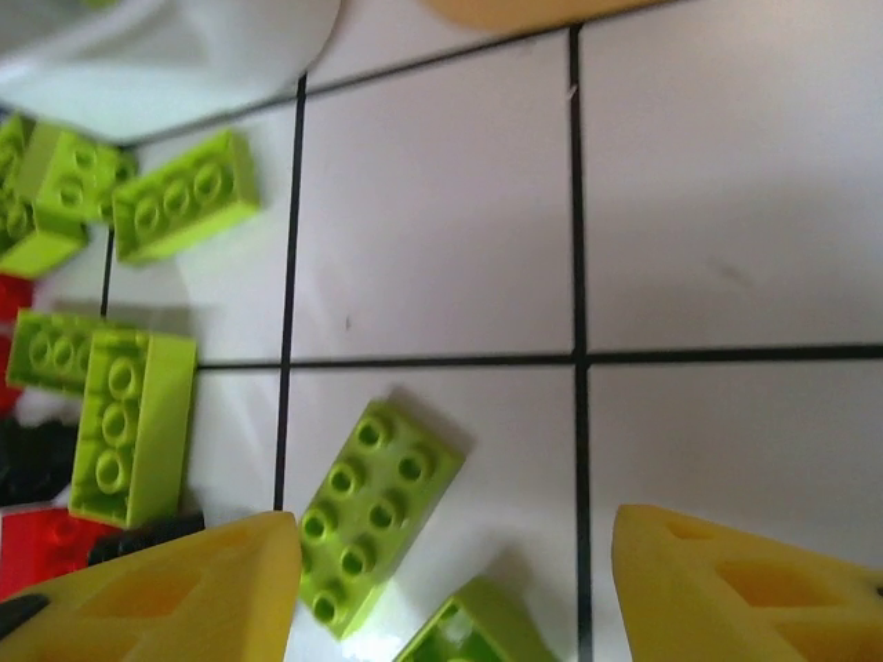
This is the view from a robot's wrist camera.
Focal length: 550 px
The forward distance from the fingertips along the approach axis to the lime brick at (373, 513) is 1.8 inches.
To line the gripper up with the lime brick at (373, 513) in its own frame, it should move 0.8 inches left and 1.6 inches down.
